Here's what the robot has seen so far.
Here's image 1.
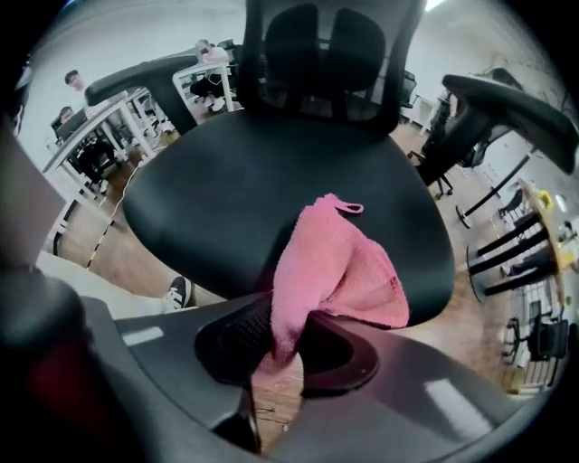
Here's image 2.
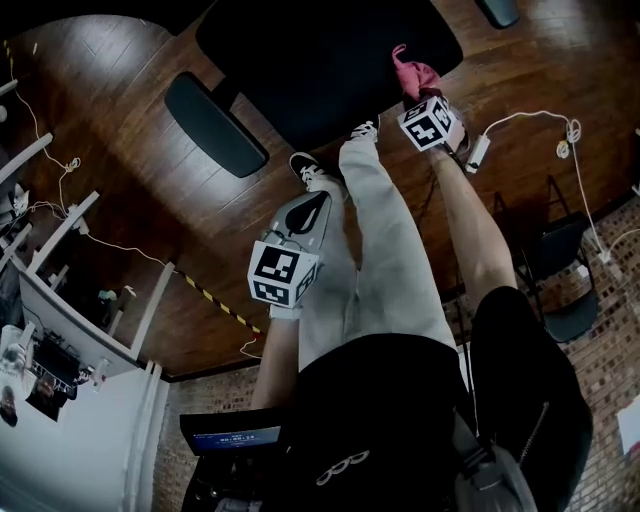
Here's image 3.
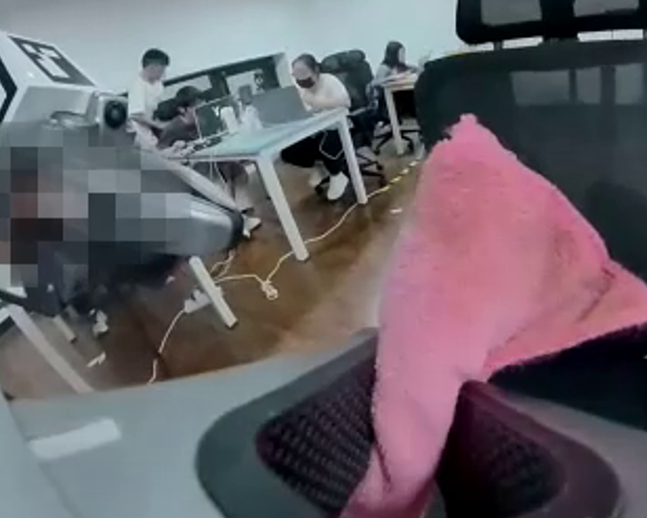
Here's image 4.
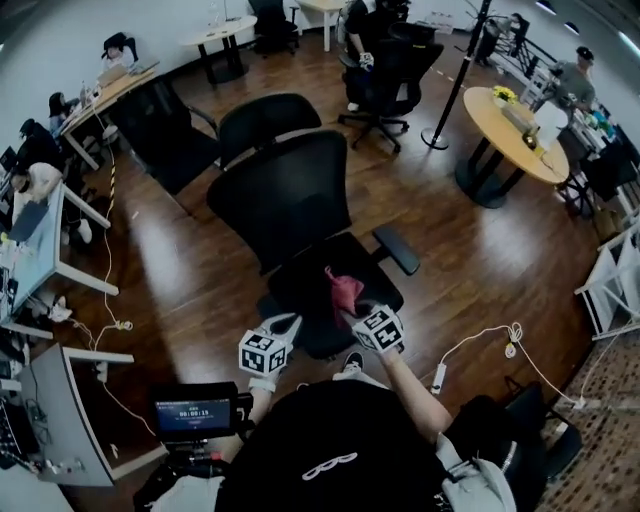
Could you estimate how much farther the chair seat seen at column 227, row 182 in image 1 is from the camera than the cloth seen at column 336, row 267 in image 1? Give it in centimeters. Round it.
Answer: Approx. 5 cm.
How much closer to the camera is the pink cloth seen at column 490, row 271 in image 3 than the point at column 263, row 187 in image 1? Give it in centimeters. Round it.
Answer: 6 cm.
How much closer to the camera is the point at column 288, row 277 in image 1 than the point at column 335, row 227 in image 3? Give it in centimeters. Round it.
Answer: 207 cm.
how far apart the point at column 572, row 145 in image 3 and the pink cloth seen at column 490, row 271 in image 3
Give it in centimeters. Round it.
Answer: Approx. 38 cm.
